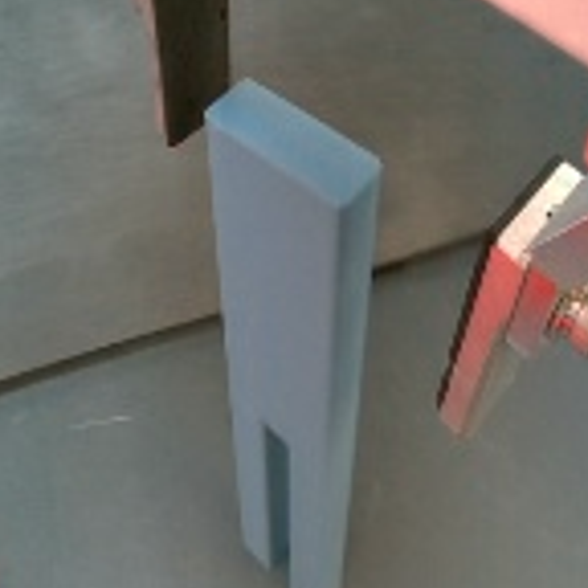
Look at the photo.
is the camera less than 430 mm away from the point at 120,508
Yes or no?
Yes.
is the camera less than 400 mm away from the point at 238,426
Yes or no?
Yes.
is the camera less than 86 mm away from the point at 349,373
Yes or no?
No.
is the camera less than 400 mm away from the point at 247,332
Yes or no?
Yes.
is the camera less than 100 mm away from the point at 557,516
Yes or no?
No.
